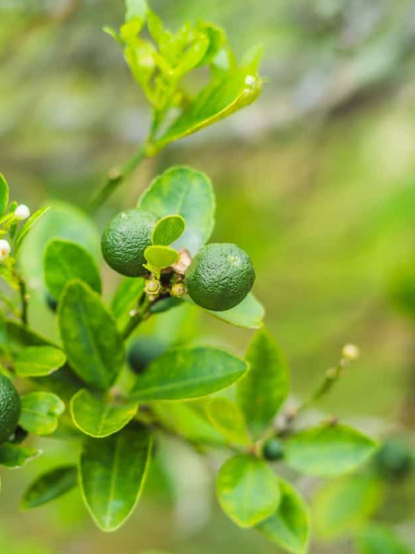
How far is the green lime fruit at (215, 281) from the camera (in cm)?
49.6
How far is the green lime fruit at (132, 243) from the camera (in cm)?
51.4
